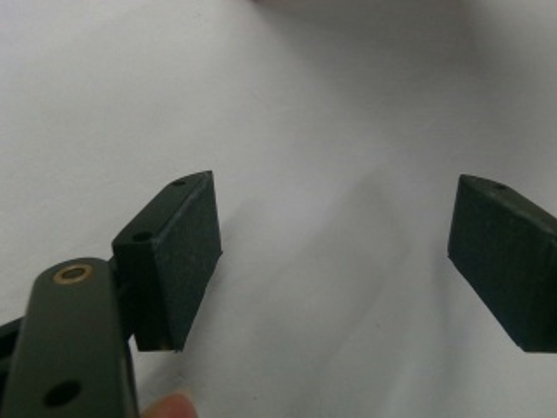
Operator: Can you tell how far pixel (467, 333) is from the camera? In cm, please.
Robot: I'd estimate 11.2 centimetres.
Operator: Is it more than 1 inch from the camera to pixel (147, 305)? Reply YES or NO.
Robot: YES
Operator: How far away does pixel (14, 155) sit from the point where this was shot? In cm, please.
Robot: About 12.2 centimetres.
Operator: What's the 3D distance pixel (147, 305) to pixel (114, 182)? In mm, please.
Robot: It's about 67 millimetres.
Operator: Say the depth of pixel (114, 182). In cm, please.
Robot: Roughly 12.2 centimetres.
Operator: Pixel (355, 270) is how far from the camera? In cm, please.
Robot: Approximately 11.7 centimetres.
